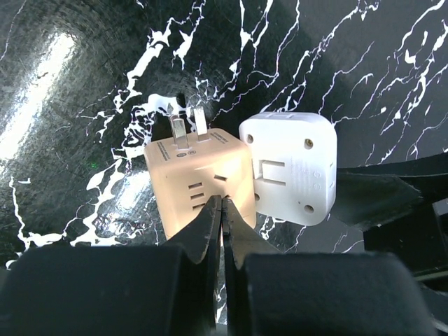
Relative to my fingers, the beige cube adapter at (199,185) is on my left.
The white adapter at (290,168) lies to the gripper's right.
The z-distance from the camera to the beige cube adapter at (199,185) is 0.15m.
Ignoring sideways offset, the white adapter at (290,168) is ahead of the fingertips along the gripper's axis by 0.02m.
